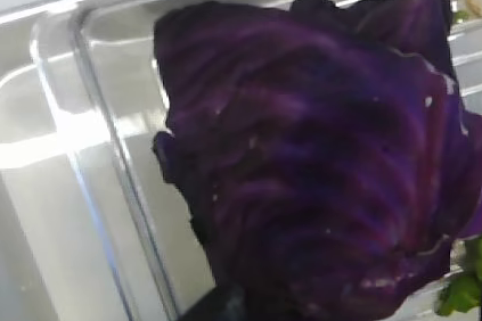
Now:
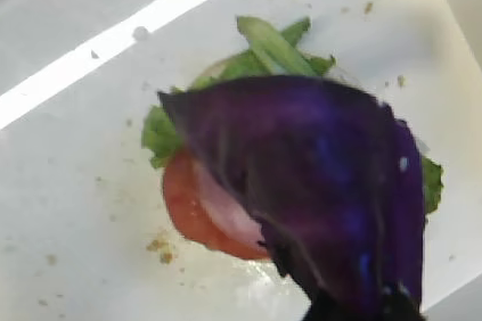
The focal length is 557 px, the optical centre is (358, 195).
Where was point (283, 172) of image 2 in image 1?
moved
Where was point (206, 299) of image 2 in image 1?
out of view
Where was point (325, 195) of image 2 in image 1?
moved
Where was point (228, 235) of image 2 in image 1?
out of view
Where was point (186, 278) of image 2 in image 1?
out of view
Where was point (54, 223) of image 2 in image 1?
out of view
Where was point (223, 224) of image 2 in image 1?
out of view
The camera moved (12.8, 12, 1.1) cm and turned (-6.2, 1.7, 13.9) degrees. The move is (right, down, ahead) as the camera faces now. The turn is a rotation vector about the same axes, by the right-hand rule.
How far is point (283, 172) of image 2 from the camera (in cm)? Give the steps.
In image 1: it moved, so can't triangulate
Depth ≈ 10.6 cm
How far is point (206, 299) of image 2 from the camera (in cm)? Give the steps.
In image 1: out of view, so can't triangulate
Depth ≈ 24.3 cm
